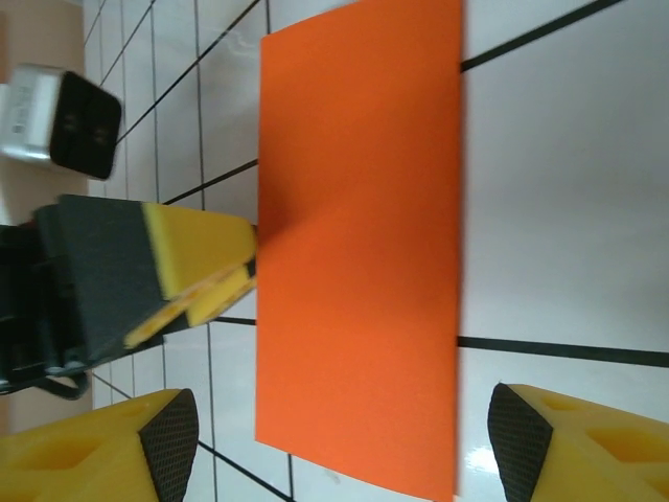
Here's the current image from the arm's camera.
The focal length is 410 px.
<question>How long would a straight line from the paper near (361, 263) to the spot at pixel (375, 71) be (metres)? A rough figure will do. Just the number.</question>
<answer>0.08</answer>
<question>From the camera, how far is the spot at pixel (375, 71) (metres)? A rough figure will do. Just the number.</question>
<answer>0.18</answer>
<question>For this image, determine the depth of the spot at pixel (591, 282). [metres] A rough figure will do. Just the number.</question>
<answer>0.12</answer>
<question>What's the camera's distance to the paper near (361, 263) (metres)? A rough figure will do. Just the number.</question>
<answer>0.18</answer>
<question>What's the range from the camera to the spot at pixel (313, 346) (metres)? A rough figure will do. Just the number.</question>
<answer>0.20</answer>
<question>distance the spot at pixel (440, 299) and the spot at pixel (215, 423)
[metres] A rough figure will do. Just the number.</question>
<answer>0.22</answer>
